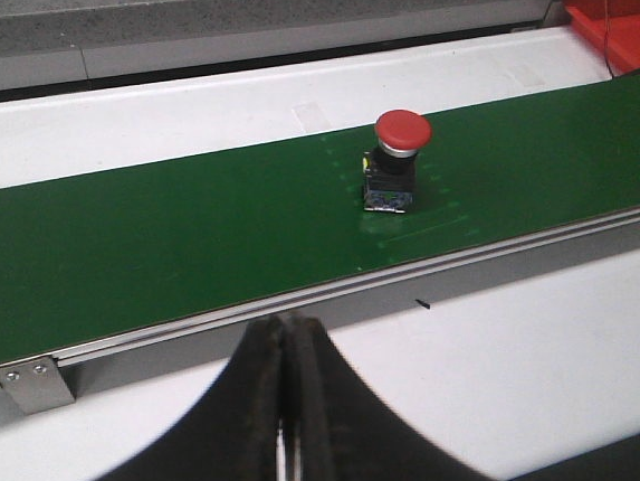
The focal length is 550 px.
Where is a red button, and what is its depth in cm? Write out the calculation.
Pixel: (402, 130)
Opposite edges: (375, 129), (431, 129)
Span in the image = 431 - 375 = 56 px
Physical span ≈ 3.9 cm
Distance = focal length · physical span / span in the image = 550 · 3.9 / 56 = 38.3 cm
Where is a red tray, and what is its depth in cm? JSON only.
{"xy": [584, 7], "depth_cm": 72.1}
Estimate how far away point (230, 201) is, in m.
0.421
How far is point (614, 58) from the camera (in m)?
0.659
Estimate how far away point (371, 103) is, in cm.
61.7
